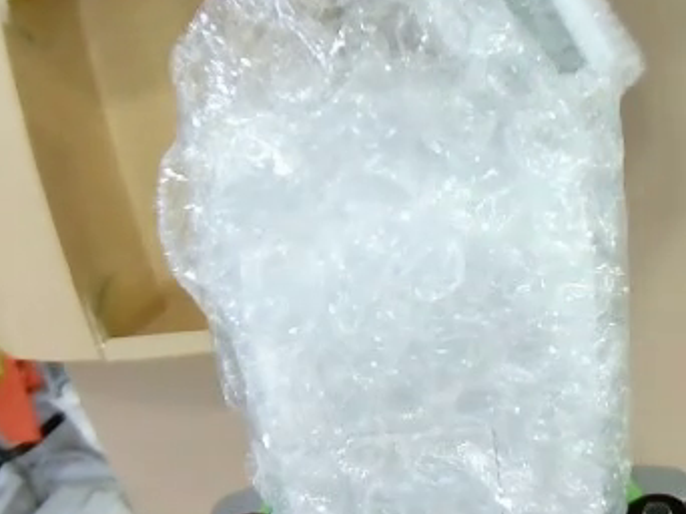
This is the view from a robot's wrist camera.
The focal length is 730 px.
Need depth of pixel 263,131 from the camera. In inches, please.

Roughly 3.5 inches.

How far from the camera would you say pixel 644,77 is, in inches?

15.2 inches.

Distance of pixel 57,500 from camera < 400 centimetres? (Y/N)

Y

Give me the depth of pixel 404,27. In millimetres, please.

Maybe 85 millimetres.

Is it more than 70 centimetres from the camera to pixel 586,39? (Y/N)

N

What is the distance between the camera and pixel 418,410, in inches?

3.6 inches or so.

